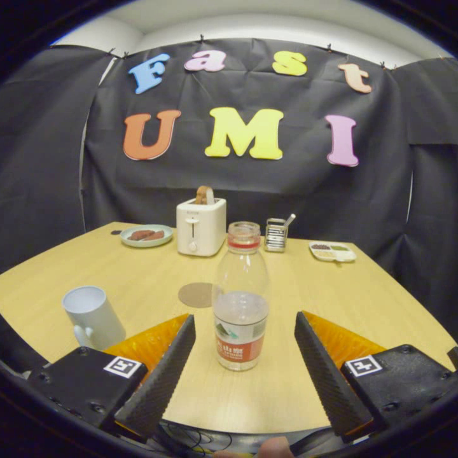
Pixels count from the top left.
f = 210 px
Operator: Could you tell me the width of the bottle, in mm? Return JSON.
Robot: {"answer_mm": 50}
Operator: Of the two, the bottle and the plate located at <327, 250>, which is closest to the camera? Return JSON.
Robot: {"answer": "bottle"}
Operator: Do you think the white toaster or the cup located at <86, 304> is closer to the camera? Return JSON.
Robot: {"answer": "cup"}
